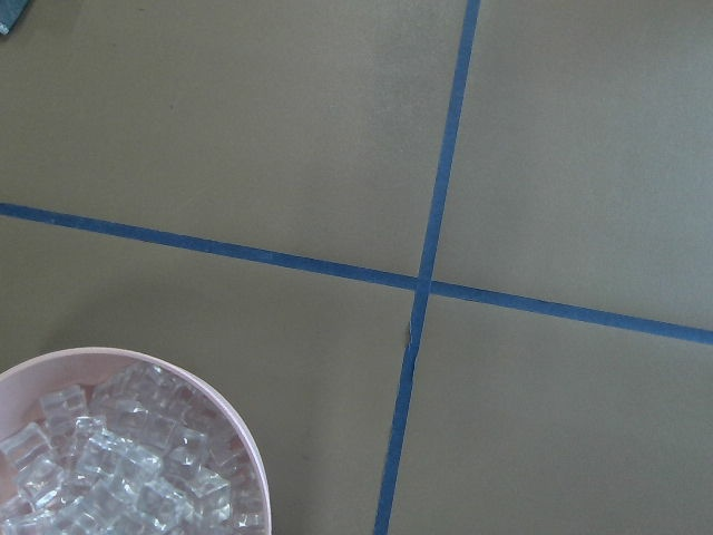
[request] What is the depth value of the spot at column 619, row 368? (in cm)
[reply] About 38.1cm.
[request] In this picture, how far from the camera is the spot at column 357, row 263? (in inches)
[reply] It's roughly 15.4in from the lens.
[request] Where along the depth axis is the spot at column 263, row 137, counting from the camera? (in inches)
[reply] The spot at column 263, row 137 sits about 15.9in away.
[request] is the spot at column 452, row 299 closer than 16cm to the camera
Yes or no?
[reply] no
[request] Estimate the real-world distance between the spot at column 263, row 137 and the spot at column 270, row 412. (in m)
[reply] About 0.211m.
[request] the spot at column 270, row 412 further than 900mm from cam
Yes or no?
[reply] no
